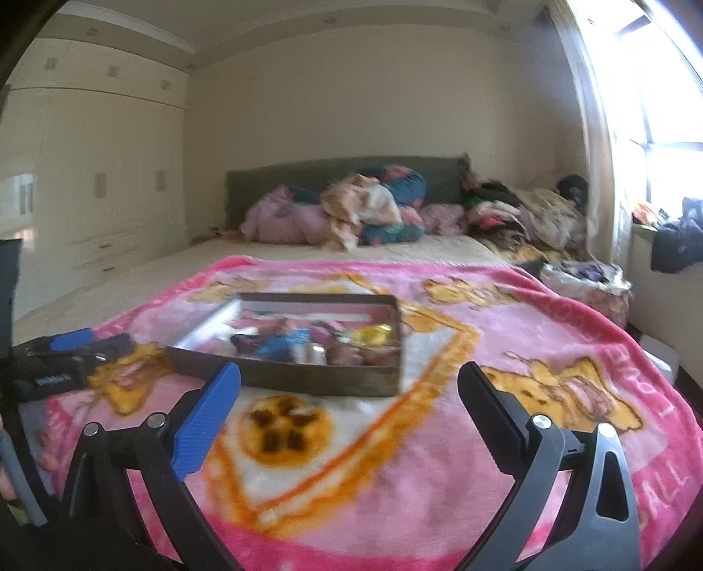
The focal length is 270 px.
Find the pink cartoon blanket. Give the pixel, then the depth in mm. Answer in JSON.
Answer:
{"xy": [440, 439], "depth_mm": 199}

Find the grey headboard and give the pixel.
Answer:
(343, 171)

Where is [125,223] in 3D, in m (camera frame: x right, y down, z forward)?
(-2.075, -0.607, 1.797)

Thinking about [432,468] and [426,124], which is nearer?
[432,468]

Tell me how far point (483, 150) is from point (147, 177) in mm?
3224

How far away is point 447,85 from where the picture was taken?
5.977 ft

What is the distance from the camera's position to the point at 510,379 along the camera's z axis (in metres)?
0.264

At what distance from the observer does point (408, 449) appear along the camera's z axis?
19.4 centimetres

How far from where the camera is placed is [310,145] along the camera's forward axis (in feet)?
7.310

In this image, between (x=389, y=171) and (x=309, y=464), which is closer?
(x=309, y=464)

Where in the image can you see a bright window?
(659, 110)

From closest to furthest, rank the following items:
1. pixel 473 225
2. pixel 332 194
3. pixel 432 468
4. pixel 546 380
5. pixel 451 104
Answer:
pixel 432 468 → pixel 546 380 → pixel 332 194 → pixel 473 225 → pixel 451 104

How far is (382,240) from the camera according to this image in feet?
4.282

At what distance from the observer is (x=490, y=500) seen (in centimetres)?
13.0

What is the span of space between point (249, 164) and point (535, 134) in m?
2.819

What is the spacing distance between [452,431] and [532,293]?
428 mm

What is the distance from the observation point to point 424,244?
128.5 centimetres

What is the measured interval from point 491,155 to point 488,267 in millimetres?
1867

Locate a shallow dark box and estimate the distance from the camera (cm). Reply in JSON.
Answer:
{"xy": [308, 377], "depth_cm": 26.9}

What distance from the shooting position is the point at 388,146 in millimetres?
2117

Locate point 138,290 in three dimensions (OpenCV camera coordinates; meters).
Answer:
(-0.732, 0.007, 0.728)
